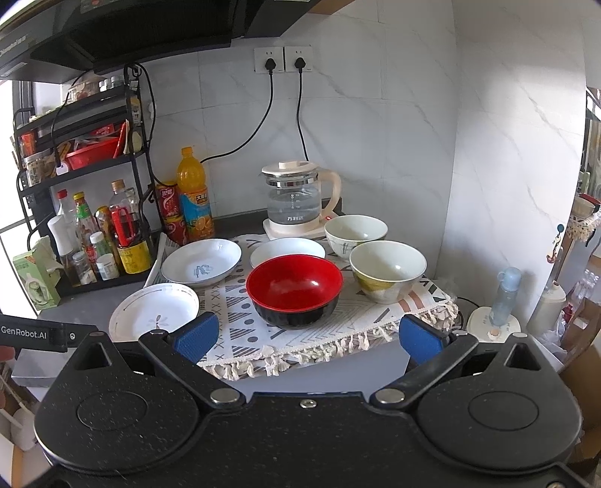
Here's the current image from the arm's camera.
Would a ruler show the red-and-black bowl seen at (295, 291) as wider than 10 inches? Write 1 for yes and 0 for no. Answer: 0
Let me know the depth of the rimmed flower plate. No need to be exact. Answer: 20 inches
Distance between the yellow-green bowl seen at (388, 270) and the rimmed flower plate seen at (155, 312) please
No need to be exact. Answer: 20 inches
